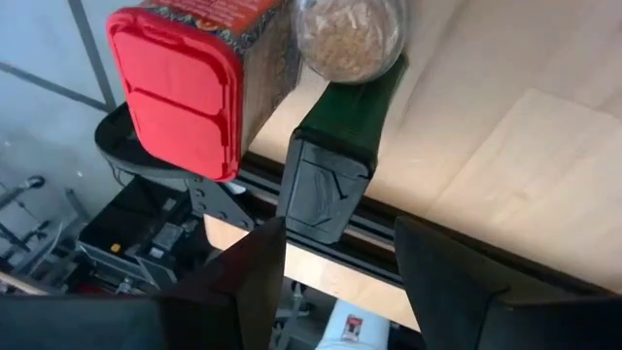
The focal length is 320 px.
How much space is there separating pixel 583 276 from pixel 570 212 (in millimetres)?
70

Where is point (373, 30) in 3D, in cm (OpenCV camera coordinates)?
(1.8, -4.3, 9.2)

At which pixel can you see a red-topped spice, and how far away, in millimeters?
[186,88], 101 millimeters

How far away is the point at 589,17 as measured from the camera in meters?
0.119

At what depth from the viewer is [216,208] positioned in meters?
0.266

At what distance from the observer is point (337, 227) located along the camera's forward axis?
118mm

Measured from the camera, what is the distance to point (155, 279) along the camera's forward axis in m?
1.741

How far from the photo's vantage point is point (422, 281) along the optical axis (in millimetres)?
87

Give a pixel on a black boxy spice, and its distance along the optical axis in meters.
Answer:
(335, 160), 0.100 meters

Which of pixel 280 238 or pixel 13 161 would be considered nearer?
pixel 280 238

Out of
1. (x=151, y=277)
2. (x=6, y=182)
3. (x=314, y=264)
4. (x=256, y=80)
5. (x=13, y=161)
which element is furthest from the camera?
(x=6, y=182)

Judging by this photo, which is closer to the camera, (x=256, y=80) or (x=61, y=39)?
(x=256, y=80)

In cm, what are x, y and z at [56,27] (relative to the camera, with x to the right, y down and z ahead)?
(-117.2, -68.6, 142.1)

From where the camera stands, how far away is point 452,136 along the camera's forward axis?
6.84 inches

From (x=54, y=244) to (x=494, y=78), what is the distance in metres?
3.723

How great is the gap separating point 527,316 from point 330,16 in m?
0.084

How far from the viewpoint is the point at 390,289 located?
0.305m

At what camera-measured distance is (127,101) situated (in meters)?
0.116

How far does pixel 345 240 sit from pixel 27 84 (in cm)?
234.6

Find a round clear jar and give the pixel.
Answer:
(350, 34)
